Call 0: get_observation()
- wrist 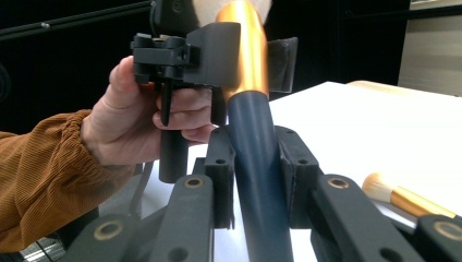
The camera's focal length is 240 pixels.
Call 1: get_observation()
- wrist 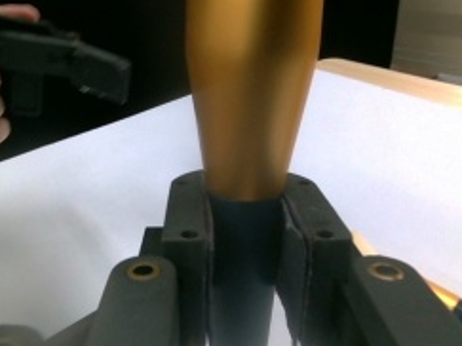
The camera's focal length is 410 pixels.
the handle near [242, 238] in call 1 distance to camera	3.3 inches
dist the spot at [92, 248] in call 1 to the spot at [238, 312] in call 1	10.0 inches
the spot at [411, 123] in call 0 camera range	14.3 inches
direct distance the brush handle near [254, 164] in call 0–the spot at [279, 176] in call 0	0.4 inches
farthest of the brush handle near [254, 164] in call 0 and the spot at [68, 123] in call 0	the spot at [68, 123] in call 0
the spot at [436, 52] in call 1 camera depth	61.0 inches
